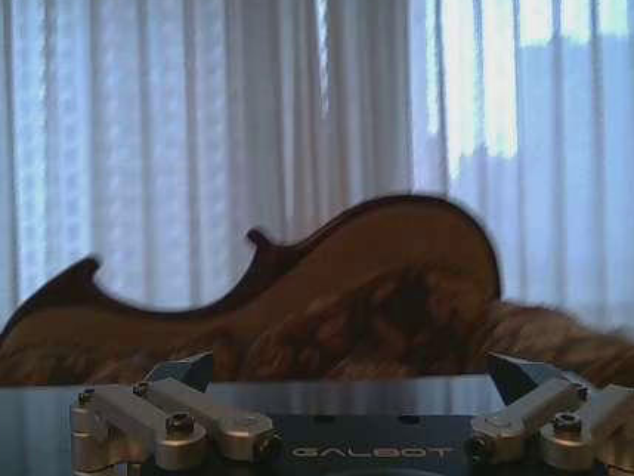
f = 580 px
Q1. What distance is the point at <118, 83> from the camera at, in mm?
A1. about 2515mm

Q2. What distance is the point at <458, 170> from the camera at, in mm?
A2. about 2577mm

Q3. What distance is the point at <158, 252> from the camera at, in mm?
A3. about 2535mm

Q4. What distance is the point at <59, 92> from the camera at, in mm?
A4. about 2510mm

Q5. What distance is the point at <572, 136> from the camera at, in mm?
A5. about 2578mm

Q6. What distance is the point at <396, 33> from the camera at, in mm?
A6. about 2570mm

